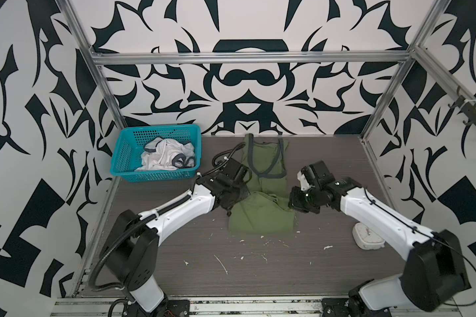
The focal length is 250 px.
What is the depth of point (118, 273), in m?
0.447
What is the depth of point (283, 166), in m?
1.110
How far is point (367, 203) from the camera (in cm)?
54.8
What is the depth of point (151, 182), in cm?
105.2
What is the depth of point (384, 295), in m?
0.570
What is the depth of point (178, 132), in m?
1.262
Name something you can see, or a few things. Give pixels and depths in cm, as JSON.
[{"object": "white grey tank top", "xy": [159, 154], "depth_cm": 103.3}, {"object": "teal plastic basket", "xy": [128, 146], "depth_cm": 112.7}]
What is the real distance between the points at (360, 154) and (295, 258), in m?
0.641
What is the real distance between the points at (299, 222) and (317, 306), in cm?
27.9
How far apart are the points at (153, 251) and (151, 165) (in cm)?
57.9
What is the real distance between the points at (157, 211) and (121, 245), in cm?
9.0
